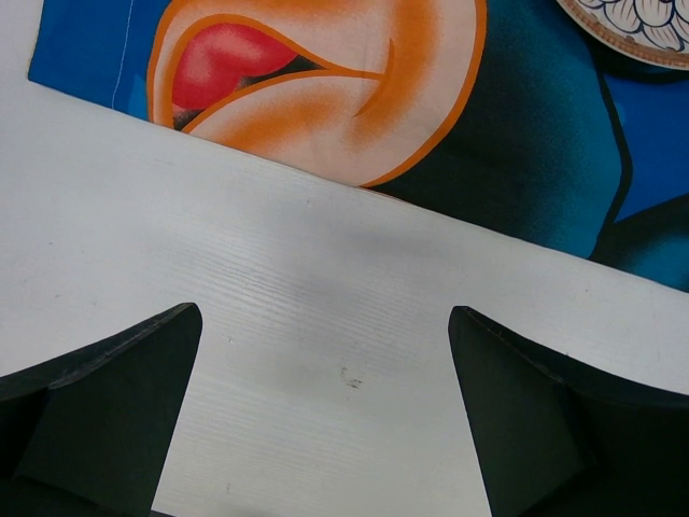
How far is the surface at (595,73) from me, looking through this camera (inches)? Approximately 8.9 inches
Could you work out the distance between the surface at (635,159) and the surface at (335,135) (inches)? Approximately 6.7 inches
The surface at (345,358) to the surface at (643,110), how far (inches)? Approximately 8.8 inches
